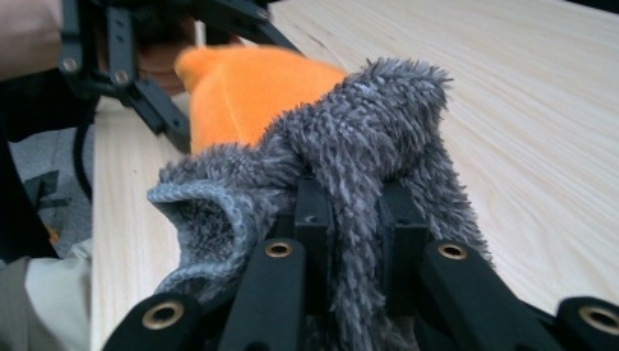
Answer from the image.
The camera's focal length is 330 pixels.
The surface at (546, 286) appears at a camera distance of 17.0cm.
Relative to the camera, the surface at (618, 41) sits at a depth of 34.8cm.
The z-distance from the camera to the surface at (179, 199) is 9.4cm.
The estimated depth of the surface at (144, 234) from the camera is 21.8cm.
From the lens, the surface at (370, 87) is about 9.3cm away.
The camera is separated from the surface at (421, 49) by 37.4cm.
